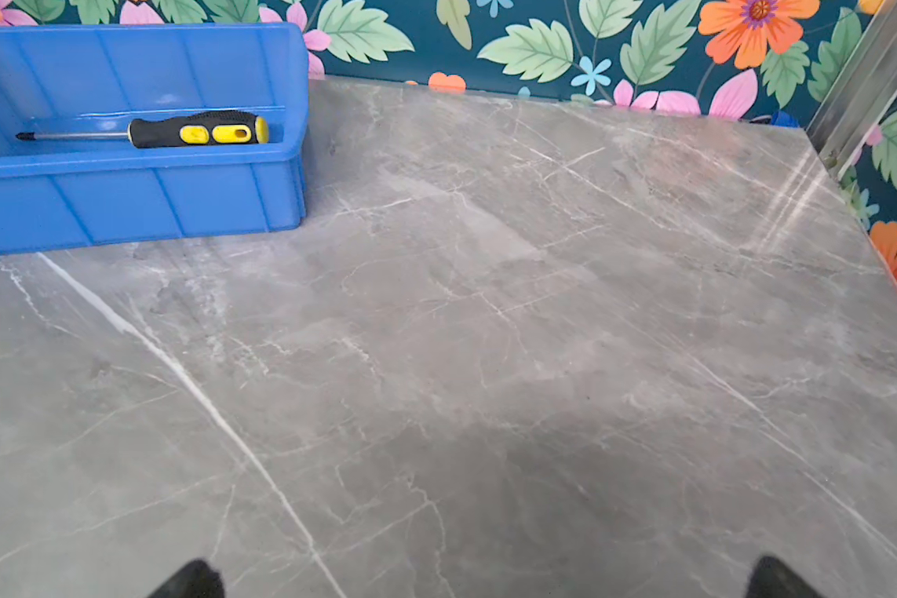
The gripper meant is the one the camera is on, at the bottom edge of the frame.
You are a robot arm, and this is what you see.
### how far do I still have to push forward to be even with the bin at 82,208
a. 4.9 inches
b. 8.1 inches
b. 8.1 inches

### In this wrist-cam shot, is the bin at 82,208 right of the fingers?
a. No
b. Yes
a. No

